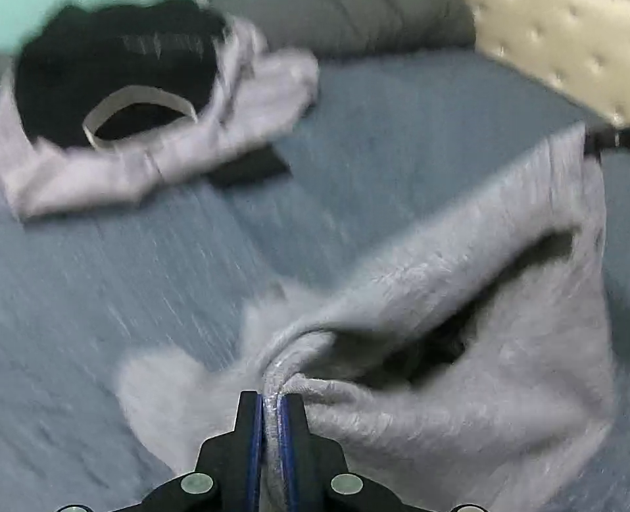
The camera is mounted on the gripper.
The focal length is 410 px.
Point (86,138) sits 47.9 cm from the camera.
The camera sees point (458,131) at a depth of 70.0 cm.
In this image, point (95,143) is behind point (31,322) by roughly 12.7 cm.
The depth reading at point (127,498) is 24.5 cm.
